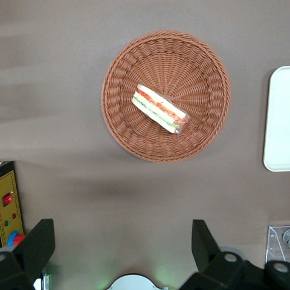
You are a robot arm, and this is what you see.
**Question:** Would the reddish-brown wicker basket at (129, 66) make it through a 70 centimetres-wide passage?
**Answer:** yes

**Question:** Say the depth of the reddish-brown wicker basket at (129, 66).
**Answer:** 54.6 centimetres

